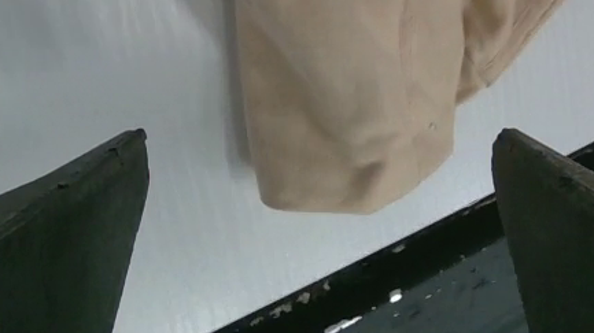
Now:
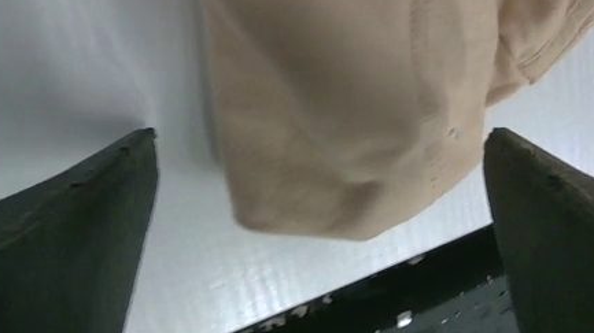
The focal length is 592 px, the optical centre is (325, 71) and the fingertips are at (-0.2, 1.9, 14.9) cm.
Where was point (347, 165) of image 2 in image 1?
[355, 150]
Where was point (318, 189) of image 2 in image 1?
[332, 172]
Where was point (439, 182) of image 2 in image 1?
[425, 165]
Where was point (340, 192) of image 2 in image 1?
[350, 173]
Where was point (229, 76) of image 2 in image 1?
[258, 81]
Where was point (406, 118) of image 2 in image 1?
[398, 112]
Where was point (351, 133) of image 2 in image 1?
[357, 125]
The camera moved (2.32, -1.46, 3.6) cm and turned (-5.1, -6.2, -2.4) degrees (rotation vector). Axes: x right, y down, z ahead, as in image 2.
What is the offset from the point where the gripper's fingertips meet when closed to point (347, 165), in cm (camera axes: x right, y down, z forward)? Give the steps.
Match in image 1: (355, 150)
Lens distortion: small
Corrected for the turn = (355, 150) rotated by (5.1, 6.2, 2.4) degrees = (417, 100)
Shift in x = 417 − 347 = 70 px
Pixels from centre = 417 − 325 = 92 px
Depth = (focal length × move right − pixels from centre × move ahead) ÷ shift = (592 × 2.32 − 92 × 3.6) ÷ 70 = (1373.44 − 331.2) ÷ 70 = 1042.24 ÷ 70 = 14.9 cm
Right of the camera = (x − centre x) × depth ÷ focal length = (347 − 325) × 14.9 ÷ 592 = 0.6 cm
Down from the camera = (y − centre y) × depth ÷ focal length = (165 − 71) × 14.9 ÷ 592 = 2.4 cm
Offset = (right, down, depth) − fingertips = (0.6, 2.4, 14.9) − (-0.2, 1.9, 14.9) = (0.8, 0.5, 0.0) cm
Between the fingers? yes
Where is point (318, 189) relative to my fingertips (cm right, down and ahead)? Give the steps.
Match in image 1: (332, 172)
Lens distortion: small
Corrected for the turn = (332, 172) rotated by (5.1, 6.2, 2.4) degrees = (393, 120)
Shift in x = 393 − 318 = 75 px
Pixels from centre = 393 − 325 = 68 px
Depth = (focal length × move right − pixels from centre × move ahead) ÷ shift = (592 × 2.32 − 68 × 3.6) ÷ 75 = (1373.44 − 244.8) ÷ 75 = 1128.64 ÷ 75 = 15.0 cm
Right of the camera = (x − centre x) × depth ÷ focal length = (318 − 325) × 15.0 ÷ 592 = -0.2 cm
Down from the camera = (y − centre y) × depth ÷ focal length = (189 − 71) × 15.0 ÷ 592 = 3.0 cm
Offset = (right, down, depth) − fingertips = (-0.2, 3.0, 15.0) − (-0.2, 1.9, 14.9) = (0.0, 1.1, 0.1) cm
Between the fingers? yes
